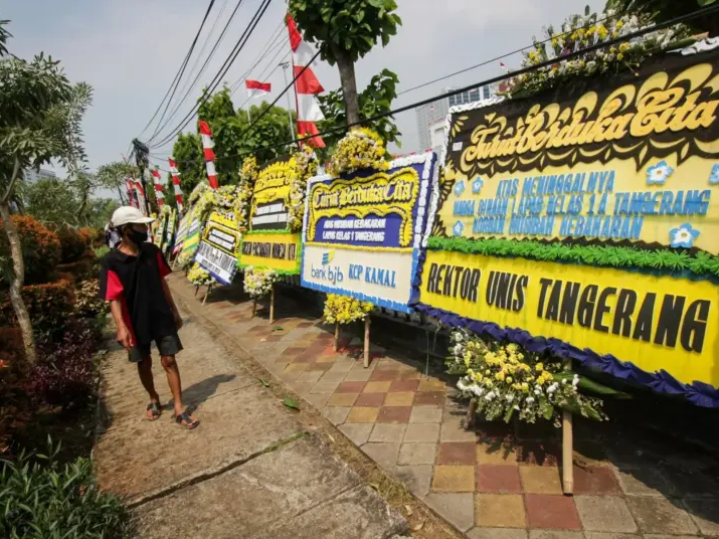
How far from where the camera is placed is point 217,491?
283cm

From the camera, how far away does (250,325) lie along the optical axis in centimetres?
697

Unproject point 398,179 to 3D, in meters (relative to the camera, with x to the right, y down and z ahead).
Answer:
(0.42, -0.95, 4.30)

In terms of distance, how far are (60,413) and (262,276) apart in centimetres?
335

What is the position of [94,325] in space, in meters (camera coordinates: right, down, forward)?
(-4.62, 0.97, 7.16)

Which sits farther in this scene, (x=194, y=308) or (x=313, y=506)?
(x=194, y=308)

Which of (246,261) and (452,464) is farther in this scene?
(246,261)

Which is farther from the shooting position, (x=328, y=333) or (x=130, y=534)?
(x=328, y=333)

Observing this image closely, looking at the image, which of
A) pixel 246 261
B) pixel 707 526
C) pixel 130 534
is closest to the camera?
pixel 707 526

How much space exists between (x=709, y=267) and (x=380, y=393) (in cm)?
283

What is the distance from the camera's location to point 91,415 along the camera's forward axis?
4.20 metres

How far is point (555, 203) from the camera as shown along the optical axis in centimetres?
276

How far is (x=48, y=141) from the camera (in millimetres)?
4593

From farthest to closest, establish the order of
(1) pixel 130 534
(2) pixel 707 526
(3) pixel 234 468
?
(3) pixel 234 468 → (1) pixel 130 534 → (2) pixel 707 526

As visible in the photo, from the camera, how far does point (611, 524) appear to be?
2.16 m

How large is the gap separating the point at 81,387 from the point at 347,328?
328 cm

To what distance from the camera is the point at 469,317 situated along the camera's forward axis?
3.28 metres

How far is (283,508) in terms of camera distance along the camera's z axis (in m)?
2.60

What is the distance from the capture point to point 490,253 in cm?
314

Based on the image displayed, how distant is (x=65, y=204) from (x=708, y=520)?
56.9ft

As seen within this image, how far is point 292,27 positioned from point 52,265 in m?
5.51

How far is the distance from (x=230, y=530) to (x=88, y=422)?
8.12ft

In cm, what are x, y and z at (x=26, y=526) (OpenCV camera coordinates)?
(-174, 134, 215)
